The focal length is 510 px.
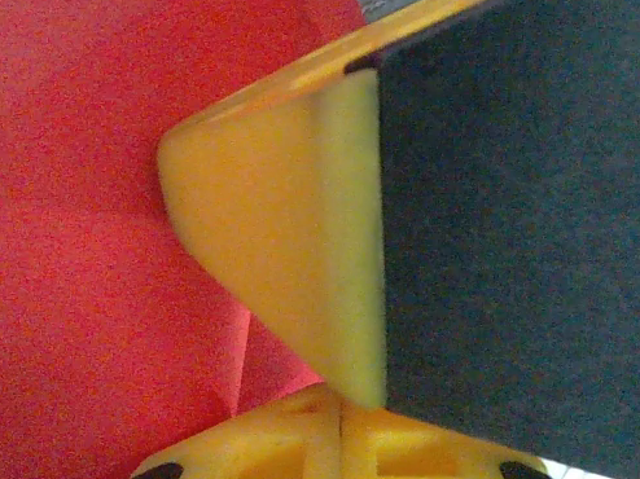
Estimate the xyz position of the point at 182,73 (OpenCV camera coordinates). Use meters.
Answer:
(-0.019, -0.023, 0.071)

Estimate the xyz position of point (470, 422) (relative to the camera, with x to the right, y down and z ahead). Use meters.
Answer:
(0.016, 0.019, 0.053)

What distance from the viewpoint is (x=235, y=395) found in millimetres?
94

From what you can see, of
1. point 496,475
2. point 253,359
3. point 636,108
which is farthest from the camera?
point 253,359

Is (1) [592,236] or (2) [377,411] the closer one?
(1) [592,236]

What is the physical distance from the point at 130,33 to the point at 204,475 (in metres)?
0.056

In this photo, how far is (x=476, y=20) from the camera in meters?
0.037

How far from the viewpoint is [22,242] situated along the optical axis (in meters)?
0.064

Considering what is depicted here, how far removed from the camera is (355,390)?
54mm

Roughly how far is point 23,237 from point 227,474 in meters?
0.040

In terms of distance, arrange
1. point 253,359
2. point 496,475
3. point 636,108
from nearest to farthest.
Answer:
point 636,108 < point 496,475 < point 253,359

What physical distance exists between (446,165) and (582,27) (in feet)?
0.046

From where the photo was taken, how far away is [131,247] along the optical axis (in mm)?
73

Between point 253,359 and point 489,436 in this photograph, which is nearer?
point 489,436

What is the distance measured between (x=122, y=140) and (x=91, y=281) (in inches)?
0.79

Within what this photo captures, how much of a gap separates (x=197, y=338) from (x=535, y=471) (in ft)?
0.175

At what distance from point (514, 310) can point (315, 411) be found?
43 mm

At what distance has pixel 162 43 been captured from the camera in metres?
0.068

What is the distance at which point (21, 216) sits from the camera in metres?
0.063

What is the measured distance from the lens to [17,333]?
6.7 centimetres

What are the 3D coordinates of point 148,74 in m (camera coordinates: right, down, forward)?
(-0.023, -0.022, 0.068)

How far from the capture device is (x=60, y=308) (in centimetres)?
6.9

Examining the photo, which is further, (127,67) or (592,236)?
(127,67)
